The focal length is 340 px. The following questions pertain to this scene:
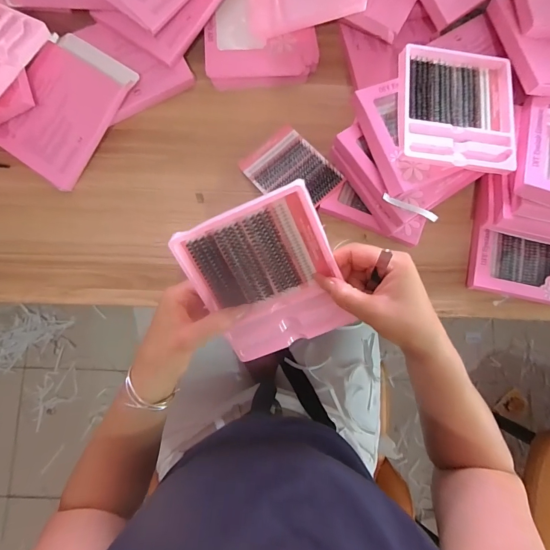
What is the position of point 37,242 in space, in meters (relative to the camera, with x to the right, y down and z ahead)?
(-0.318, -0.044, 0.450)

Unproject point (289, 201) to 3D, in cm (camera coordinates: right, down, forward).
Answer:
(1.3, -6.6, 30.1)

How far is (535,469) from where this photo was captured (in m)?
0.784

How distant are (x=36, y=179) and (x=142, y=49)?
23.4cm

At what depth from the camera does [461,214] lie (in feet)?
1.564

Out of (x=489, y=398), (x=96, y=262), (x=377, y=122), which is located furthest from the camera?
(x=489, y=398)

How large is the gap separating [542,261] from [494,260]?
0.210ft

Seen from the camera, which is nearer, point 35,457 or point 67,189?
point 67,189

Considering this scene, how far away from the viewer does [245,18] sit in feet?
1.569

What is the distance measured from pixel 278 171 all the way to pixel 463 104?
0.243 m

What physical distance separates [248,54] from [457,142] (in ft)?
1.026

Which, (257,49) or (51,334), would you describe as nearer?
(257,49)

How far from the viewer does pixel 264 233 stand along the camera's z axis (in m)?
0.318

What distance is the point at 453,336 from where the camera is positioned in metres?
1.241

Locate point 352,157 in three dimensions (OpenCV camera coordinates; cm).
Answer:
(9.7, -14.7, 42.4)

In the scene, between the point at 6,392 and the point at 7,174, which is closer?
the point at 7,174

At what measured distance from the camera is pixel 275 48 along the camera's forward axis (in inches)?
18.97

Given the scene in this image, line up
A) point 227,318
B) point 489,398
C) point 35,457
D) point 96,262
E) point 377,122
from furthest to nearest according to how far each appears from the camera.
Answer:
point 489,398 → point 35,457 → point 96,262 → point 377,122 → point 227,318

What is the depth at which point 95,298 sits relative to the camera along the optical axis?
1.508 ft

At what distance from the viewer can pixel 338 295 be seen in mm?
316

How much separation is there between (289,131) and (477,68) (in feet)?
0.818

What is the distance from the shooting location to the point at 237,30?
0.478m

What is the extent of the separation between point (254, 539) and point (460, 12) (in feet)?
2.093
